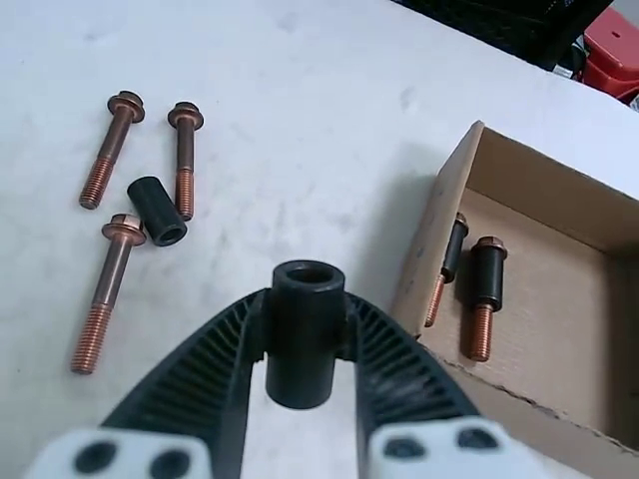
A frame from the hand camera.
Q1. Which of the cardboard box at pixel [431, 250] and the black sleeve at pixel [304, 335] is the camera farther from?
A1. the cardboard box

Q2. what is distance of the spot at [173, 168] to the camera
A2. 10.7 inches

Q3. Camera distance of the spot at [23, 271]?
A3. 8.6 inches

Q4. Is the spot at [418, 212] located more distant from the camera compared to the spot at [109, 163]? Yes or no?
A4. yes

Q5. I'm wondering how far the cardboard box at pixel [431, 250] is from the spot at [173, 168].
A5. 6.3 inches

